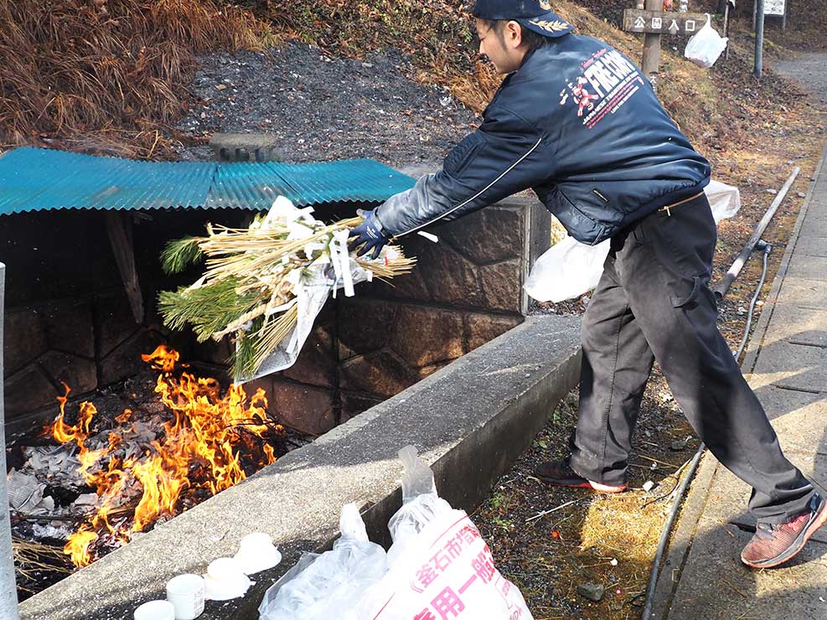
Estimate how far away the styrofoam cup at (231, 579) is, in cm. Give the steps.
Opposite edges: (204, 581), (252, 581)
True size ~ 12.3 cm
Size in pixels = 252 - 204 = 48 px
Focal length ~ 770 px
Depth = focal length * true size / size in pixels = 770 * 12.3 / 48 = 197.3 cm
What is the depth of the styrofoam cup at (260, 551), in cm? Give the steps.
Opposite edges: (234, 561), (271, 538)
True size ~ 11.8 cm
Size in pixels = sqrt((271 - 234)**2 + (561 - 538)**2) = 44 px
Depth = focal length * true size / size in pixels = 770 * 11.8 / 44 = 206.5 cm
